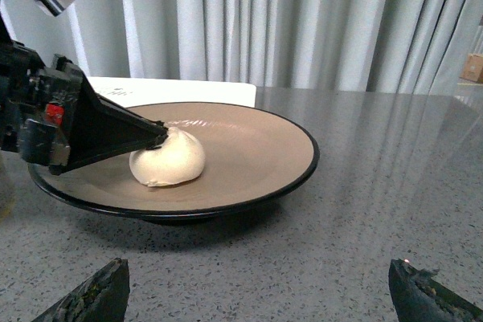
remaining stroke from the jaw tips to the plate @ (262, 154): 188 millimeters
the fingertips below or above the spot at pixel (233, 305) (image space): above
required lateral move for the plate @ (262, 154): right
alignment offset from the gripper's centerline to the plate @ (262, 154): 23 millimeters right, 40 millimeters down
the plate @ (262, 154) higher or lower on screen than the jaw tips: higher
